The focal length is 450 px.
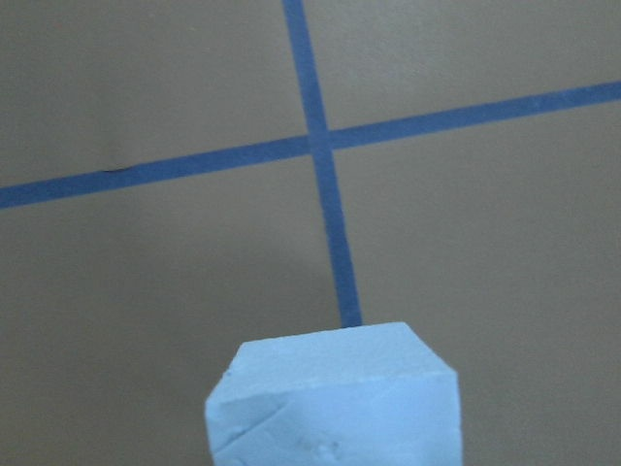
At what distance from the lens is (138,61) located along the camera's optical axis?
21.7 cm

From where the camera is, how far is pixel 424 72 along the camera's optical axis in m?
0.222

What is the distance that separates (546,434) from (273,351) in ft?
0.521

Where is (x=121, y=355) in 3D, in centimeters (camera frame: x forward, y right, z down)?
(20.8, -8.7, 5.6)

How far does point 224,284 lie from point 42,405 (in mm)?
99

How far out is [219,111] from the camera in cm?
21.7

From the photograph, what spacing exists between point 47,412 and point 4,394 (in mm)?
21

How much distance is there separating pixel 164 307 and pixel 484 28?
20.7 cm

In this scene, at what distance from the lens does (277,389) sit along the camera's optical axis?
0.342 feet

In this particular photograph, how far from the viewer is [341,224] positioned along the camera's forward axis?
0.704 feet

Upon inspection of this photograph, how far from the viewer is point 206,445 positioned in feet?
0.675

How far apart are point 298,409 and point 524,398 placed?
0.155 m

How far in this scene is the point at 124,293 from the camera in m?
0.210

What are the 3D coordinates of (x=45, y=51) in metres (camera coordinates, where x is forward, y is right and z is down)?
(0.216, -0.128, -0.088)

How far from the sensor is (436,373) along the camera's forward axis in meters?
0.104

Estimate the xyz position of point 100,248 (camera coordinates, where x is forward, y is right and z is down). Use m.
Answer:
(0.211, -0.098, 0.006)

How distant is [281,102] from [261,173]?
1.42 inches

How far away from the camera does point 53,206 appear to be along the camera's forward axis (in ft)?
0.693
